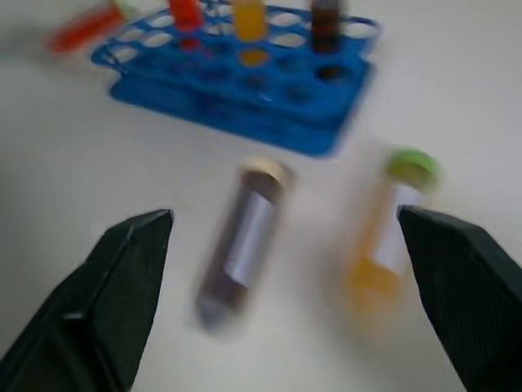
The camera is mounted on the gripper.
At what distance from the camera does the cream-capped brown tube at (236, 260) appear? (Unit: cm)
19.9 cm

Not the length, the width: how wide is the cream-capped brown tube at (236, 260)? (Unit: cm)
3.0 cm

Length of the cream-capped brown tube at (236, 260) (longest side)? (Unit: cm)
11.9 cm

